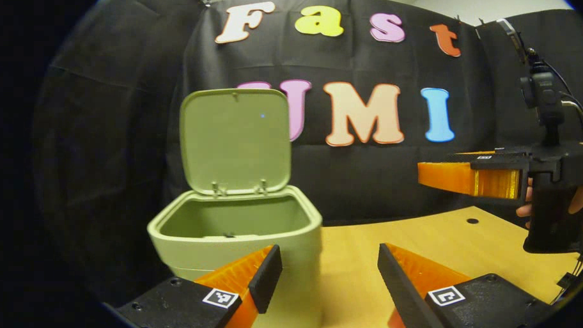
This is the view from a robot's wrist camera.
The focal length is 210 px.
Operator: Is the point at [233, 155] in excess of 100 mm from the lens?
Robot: yes
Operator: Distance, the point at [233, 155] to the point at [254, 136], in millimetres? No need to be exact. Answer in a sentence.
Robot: The segment joining the point at [233, 155] and the point at [254, 136] has a length of 52 mm.
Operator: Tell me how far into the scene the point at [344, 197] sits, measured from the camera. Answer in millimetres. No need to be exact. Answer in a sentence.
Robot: In camera coordinates, the point at [344, 197] has a depth of 810 mm.
